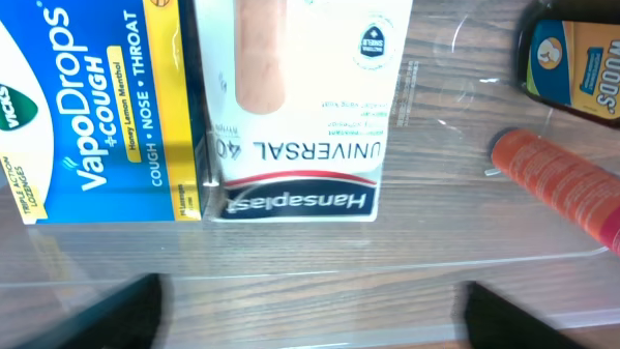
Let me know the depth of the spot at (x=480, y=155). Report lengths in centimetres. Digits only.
20.5
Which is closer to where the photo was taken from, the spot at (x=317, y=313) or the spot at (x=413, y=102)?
spot at (x=413, y=102)
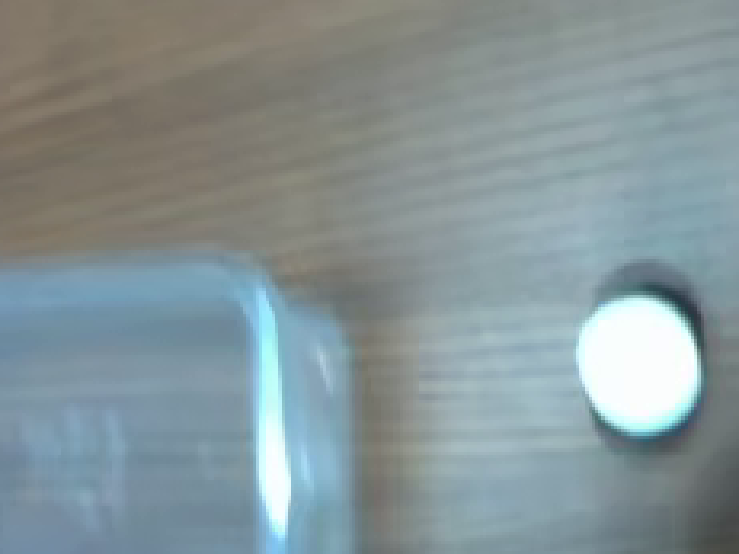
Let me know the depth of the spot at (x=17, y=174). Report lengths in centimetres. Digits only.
43.9
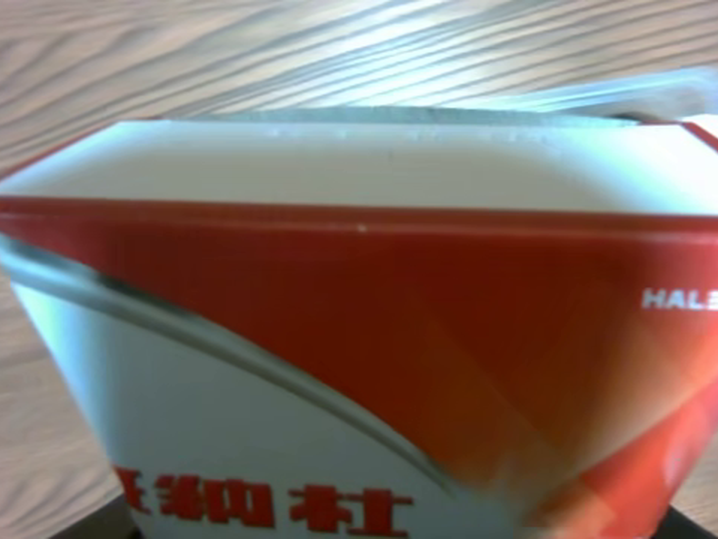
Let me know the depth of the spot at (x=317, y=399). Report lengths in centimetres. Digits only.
5.1
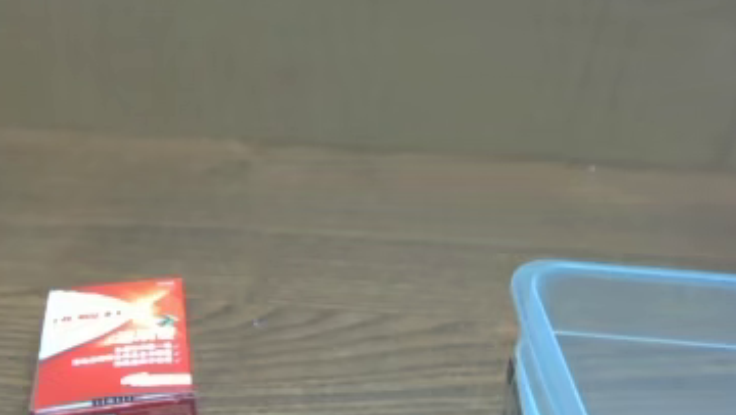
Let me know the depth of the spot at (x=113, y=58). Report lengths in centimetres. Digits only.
56.8
